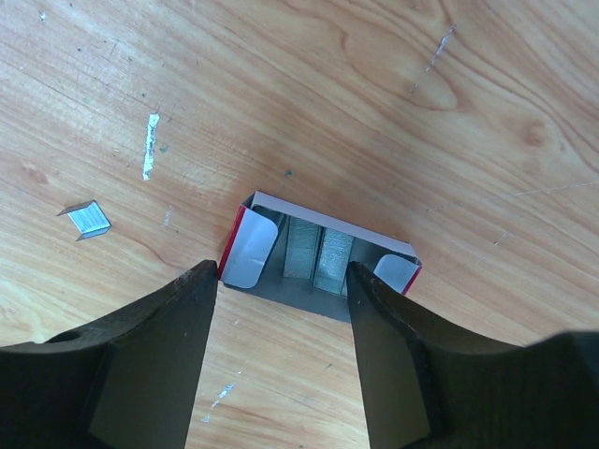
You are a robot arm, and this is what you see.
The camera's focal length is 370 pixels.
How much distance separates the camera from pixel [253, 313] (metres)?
0.174 metres.
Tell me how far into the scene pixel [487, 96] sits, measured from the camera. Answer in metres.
0.120 metres.
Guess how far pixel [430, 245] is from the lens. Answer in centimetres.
15.2 centimetres.
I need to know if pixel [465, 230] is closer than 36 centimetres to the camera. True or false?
True.
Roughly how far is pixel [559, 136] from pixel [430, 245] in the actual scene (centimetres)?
6.0 centimetres.
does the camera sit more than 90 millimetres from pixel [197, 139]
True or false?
True.
